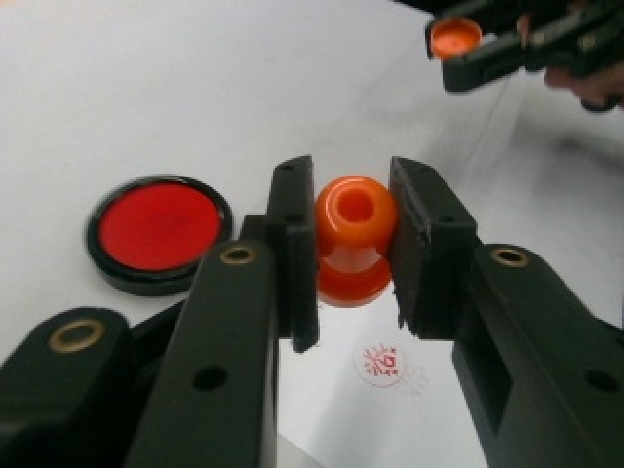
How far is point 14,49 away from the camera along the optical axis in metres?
0.31

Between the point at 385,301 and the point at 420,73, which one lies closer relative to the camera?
the point at 385,301

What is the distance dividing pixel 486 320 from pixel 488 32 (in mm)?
239

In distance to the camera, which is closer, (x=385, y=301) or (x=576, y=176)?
(x=385, y=301)

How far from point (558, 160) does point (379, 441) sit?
0.808 ft

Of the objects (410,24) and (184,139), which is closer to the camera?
(184,139)

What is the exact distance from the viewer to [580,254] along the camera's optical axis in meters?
0.25

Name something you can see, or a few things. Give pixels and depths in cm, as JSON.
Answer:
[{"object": "orange plastic knob-shaped stamp", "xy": [353, 238], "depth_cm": 8.7}]

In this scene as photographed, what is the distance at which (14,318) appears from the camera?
181 millimetres

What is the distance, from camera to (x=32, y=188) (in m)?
0.23

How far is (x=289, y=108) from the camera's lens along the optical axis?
305 millimetres

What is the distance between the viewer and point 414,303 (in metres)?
0.08

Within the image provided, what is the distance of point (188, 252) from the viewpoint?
0.20m

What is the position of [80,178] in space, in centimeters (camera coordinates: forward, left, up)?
(23.6, 12.8, 3.1)

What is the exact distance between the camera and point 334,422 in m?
0.17

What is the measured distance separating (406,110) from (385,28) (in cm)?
13.9

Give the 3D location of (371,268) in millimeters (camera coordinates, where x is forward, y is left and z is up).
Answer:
(97, -14, -8)

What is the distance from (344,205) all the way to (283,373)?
11.2cm
